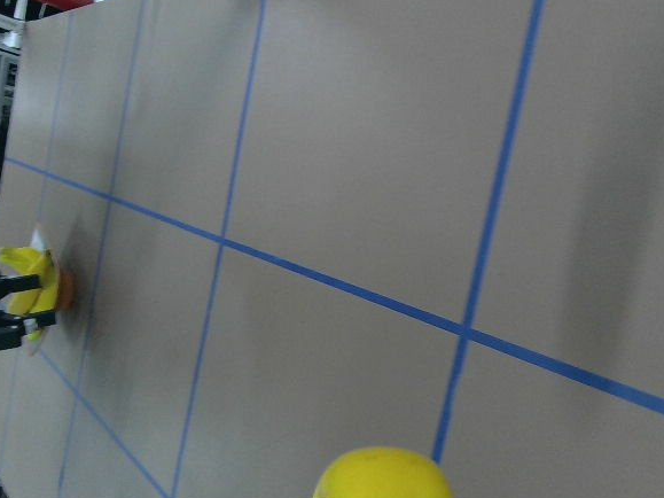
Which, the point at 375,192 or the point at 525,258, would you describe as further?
the point at 375,192

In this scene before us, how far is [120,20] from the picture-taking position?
0.966 m

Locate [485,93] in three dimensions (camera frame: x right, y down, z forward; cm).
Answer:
(12.6, -12.8, 43.3)

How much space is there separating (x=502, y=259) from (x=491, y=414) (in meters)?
0.124

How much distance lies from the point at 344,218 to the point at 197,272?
277mm

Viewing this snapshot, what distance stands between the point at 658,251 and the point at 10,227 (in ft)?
4.781

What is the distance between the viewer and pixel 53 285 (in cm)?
96.3

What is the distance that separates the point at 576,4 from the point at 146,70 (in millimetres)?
709

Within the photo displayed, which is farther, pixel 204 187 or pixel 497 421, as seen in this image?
pixel 204 187

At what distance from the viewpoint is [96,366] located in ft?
3.062

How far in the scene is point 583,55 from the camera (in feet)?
1.247

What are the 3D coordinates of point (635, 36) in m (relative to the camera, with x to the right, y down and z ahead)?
(0.205, -0.144, 0.353)

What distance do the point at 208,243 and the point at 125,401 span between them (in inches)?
12.65

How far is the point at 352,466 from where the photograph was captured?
16.0 centimetres

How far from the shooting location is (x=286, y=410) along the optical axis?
0.588 meters

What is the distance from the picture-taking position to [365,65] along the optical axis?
0.536 metres

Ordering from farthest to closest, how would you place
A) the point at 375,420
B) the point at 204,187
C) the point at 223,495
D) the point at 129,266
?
1. the point at 129,266
2. the point at 204,187
3. the point at 223,495
4. the point at 375,420

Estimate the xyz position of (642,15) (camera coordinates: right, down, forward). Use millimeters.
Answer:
(208, -157, 351)

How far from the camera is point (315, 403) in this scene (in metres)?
0.555

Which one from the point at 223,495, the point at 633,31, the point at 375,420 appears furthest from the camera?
the point at 223,495

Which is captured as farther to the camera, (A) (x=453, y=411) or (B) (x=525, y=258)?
(A) (x=453, y=411)

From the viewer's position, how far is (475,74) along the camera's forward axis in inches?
17.46

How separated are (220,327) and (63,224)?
0.598m
